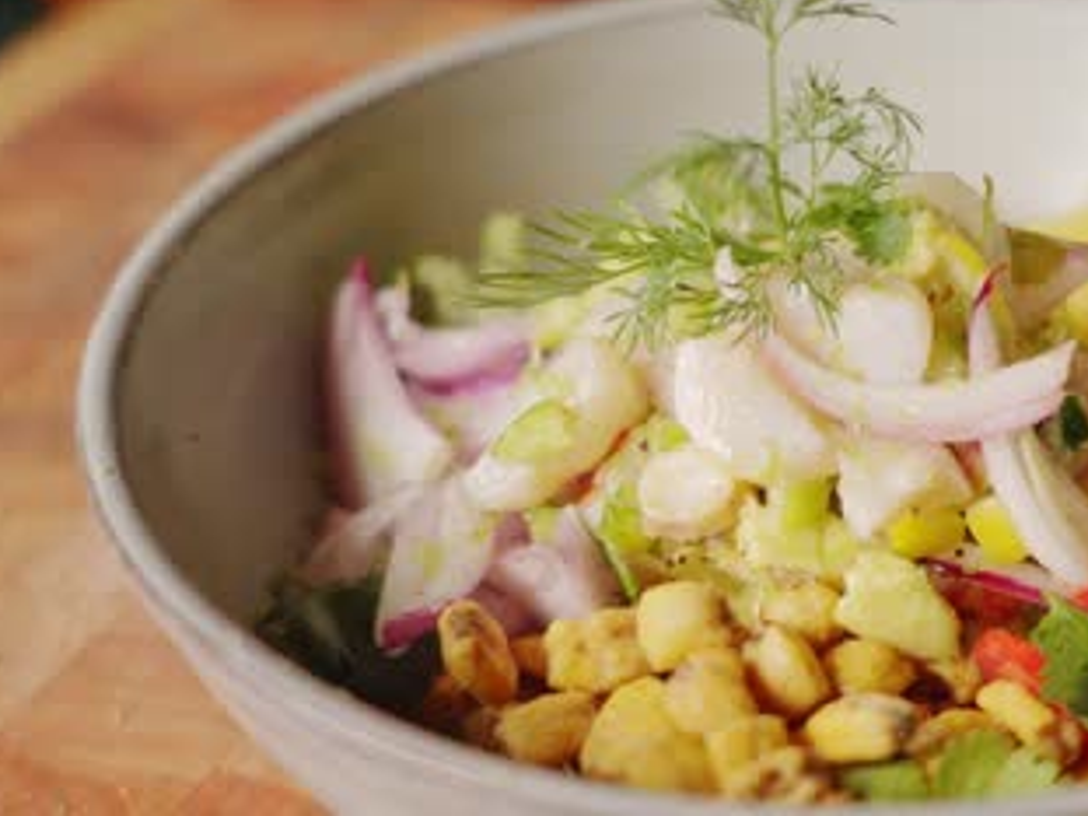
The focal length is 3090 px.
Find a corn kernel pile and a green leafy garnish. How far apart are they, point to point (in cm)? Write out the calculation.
Corn kernel pile: pixel (722, 695), depth ≈ 37.2 cm
Green leafy garnish: pixel (956, 772), depth ≈ 36.7 cm
Gap in the image plane ≈ 2.9 cm
Depth gap = 37.2 - 36.7 = 0.5 cm
Distance = √(gap in the image plane² + depth gap²) = √(2.9² + 0.5²) = 2.9 cm
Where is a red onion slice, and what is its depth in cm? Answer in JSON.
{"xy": [928, 400], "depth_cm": 39.2}
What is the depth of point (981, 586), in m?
0.397
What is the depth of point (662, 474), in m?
0.401
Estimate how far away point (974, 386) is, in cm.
39.2
